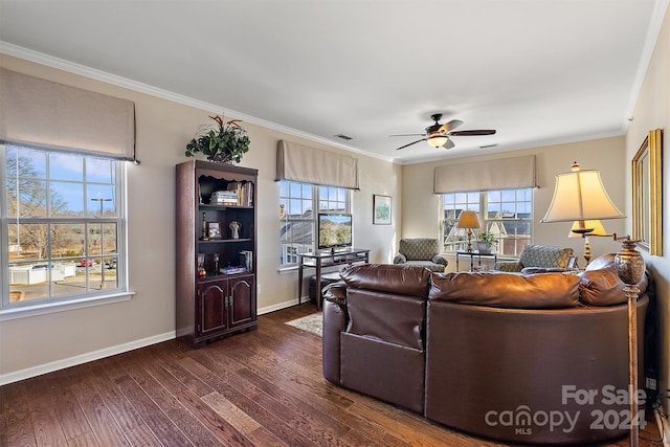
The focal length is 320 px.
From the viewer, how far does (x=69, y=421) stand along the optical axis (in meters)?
2.04

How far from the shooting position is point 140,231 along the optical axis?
10.5 ft

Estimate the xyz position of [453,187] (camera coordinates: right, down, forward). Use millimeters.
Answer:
(2265, -679, 6172)

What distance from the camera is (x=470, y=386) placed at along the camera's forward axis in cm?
182

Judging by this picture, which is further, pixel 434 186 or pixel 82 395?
pixel 434 186

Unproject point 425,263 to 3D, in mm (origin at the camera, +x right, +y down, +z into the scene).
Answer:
(1577, 693, 5637)

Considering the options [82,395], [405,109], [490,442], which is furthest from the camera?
[405,109]

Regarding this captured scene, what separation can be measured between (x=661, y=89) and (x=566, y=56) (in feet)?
2.38

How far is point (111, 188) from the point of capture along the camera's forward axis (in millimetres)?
3074

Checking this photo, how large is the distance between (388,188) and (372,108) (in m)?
2.99

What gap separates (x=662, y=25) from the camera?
6.82 feet

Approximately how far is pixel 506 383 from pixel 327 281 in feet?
10.4

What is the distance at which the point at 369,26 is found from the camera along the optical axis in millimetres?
2217

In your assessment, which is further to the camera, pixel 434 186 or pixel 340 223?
pixel 434 186

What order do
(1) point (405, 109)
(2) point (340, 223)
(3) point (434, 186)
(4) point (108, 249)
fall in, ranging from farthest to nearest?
1. (3) point (434, 186)
2. (2) point (340, 223)
3. (1) point (405, 109)
4. (4) point (108, 249)

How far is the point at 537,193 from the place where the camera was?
5.38 metres

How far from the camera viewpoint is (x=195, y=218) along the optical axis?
3191mm

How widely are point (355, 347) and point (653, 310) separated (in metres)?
1.97

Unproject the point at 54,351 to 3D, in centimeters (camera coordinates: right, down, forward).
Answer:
(-234, 107, 271)

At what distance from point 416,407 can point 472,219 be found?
13.1 ft

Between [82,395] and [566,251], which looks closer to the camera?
[82,395]

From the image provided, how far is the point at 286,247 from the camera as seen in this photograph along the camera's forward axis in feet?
15.4

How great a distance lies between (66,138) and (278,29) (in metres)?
2.00
